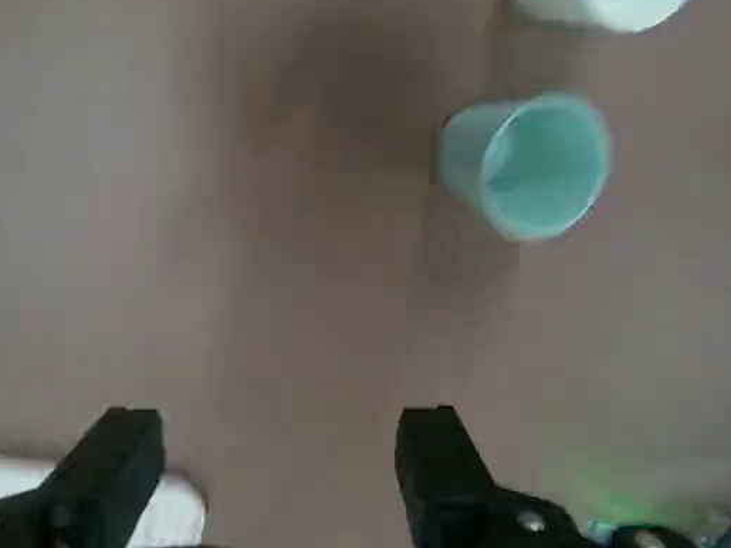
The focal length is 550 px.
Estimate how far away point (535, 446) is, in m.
0.468
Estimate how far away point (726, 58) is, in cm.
39.8
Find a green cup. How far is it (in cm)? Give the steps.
Location: (528, 162)
Edge pixels: (443, 184), (609, 155)
Apparent span = √((609 − 443)² + (184 − 155)²) = 169 px
Real span ≈ 9.8 cm
Depth = focal length × real span ÷ apparent span = 550 × 9.8 ÷ 169 = 31.9 cm
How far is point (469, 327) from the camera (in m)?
0.415
